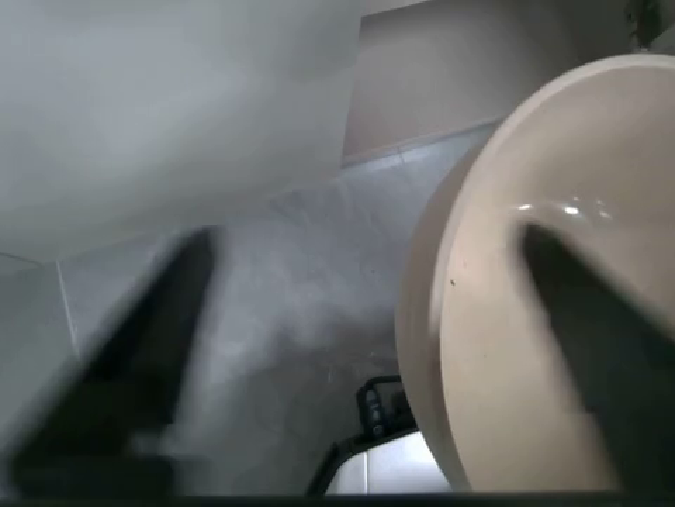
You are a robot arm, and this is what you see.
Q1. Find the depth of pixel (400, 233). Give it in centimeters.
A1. About 72.3 cm.

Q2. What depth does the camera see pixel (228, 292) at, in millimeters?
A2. About 688 mm.

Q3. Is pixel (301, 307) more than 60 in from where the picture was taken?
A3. No.

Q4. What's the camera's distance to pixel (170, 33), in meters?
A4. About 0.264 m.

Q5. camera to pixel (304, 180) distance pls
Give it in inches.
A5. About 23.7 in.

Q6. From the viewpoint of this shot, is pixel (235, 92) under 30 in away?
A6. Yes.

